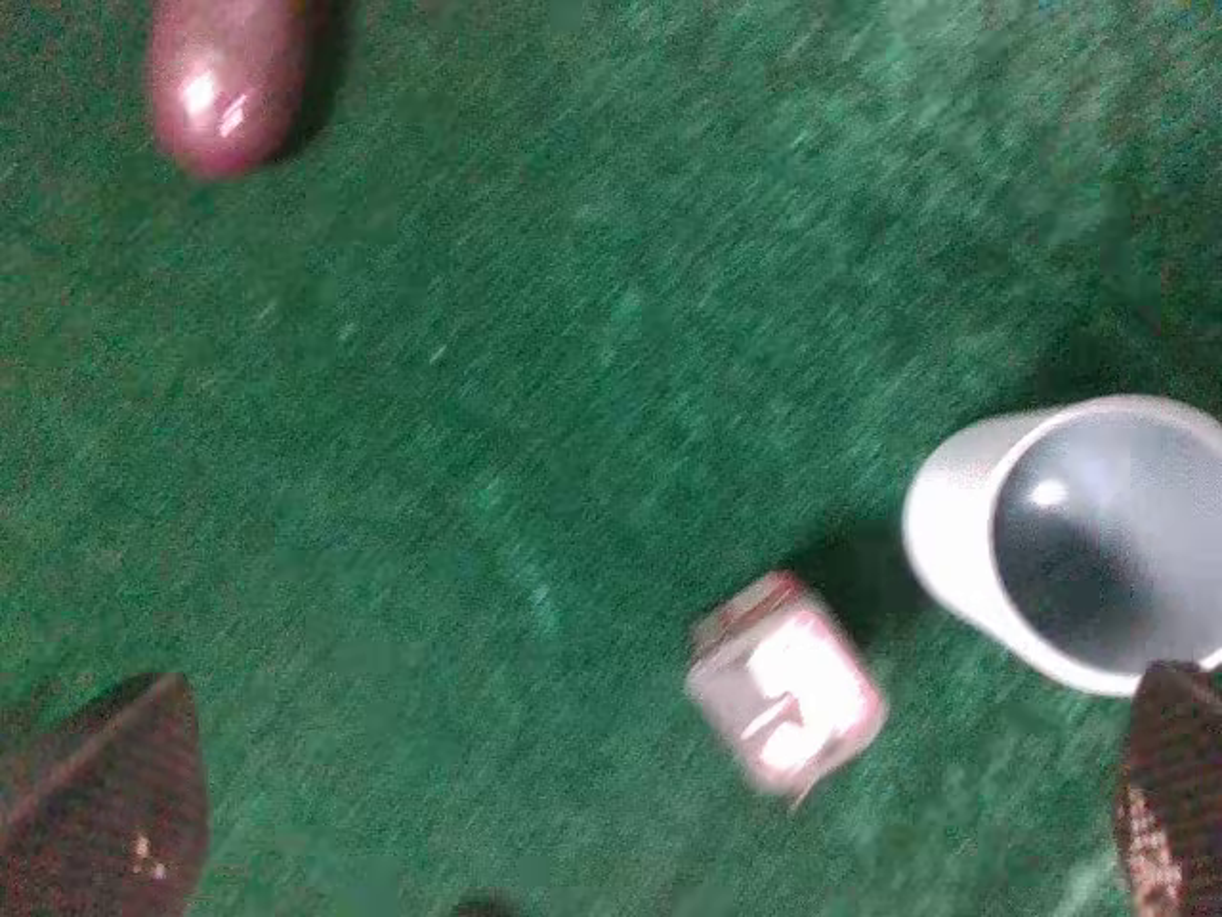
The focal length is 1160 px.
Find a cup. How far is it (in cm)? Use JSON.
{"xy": [1062, 526], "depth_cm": 38.0}
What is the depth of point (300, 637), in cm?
39.5
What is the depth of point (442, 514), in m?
0.39
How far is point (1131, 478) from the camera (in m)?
0.35
